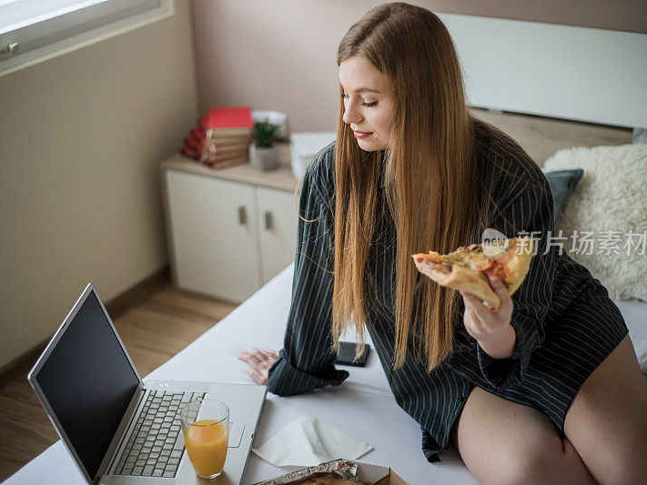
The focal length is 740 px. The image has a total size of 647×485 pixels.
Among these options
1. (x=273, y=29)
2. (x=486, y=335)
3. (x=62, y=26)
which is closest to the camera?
(x=486, y=335)

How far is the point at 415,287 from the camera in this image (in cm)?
155

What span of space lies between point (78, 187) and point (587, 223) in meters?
1.72

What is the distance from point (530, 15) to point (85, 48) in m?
1.52

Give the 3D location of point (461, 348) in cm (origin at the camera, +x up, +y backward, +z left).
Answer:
(-23, -159, -30)

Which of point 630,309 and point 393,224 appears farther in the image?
point 630,309

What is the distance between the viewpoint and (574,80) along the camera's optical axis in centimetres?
245

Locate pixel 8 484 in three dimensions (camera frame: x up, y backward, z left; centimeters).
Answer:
(-47, -145, 62)

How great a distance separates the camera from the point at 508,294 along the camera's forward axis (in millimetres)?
1213

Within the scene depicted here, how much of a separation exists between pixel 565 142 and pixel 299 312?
4.18ft

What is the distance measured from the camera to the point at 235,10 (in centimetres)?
297

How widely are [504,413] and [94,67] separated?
6.13 ft

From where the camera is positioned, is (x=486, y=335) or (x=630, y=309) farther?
(x=630, y=309)

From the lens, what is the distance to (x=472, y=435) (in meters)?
1.53

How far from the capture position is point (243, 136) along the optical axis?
291 cm

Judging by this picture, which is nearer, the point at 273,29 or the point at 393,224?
the point at 393,224

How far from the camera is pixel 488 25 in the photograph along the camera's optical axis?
8.21 feet

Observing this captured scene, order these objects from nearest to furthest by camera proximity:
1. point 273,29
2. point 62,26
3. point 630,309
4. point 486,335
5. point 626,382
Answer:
point 486,335 → point 626,382 → point 630,309 → point 62,26 → point 273,29

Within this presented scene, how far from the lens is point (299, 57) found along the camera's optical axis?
291 centimetres

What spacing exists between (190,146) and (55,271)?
75 centimetres

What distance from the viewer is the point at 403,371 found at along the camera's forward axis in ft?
5.52

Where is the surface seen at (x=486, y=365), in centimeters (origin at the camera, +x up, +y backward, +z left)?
(-25, -148, -33)

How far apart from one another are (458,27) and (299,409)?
1.50m
